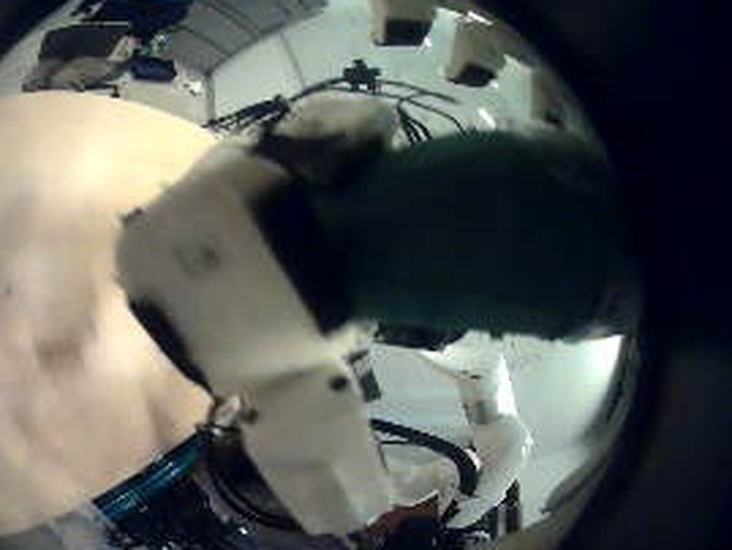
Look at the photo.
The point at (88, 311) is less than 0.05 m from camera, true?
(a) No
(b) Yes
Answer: (a) No
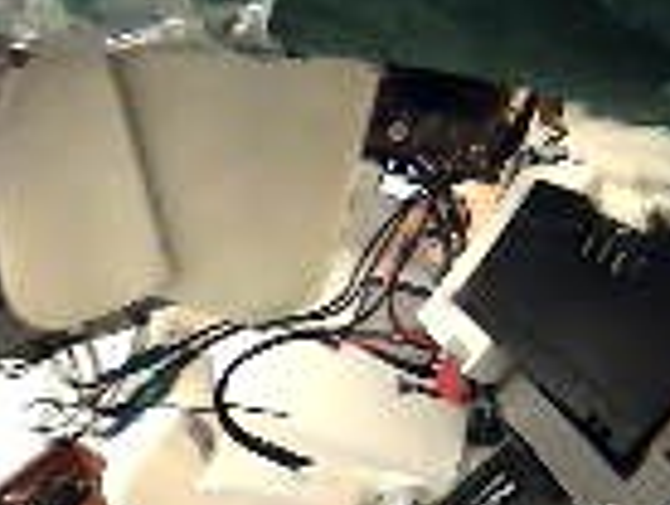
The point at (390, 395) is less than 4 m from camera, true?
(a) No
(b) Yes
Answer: (b) Yes
